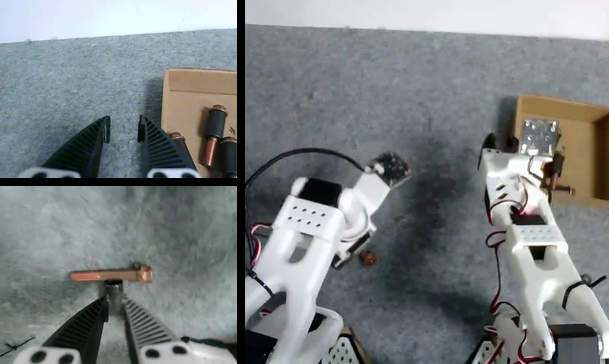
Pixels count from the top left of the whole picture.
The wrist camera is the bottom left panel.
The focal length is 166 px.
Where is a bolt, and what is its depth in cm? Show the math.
Position in the image: (111, 275)
Edges: (73, 271), (152, 273)
Span in the image = √((152 − 73)² + (273 − 271)²) = 79 px
Actual span ≈ 7.5 cm
Distance = focal length × actual span / span in the image = 166 × 7.5 / 79 = 15.8 cm
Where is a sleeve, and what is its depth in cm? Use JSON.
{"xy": [113, 291], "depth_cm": 13.6}
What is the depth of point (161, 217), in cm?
14.0
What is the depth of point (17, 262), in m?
0.161
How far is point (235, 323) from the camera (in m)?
0.176
